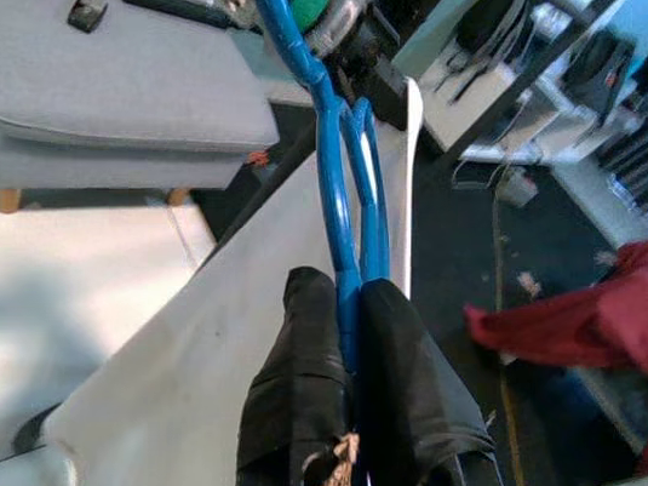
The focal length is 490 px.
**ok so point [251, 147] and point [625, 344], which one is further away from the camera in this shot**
point [625, 344]

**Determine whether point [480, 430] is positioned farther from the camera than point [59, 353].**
No

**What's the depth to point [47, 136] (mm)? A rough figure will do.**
722

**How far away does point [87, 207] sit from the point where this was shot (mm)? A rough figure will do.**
1028

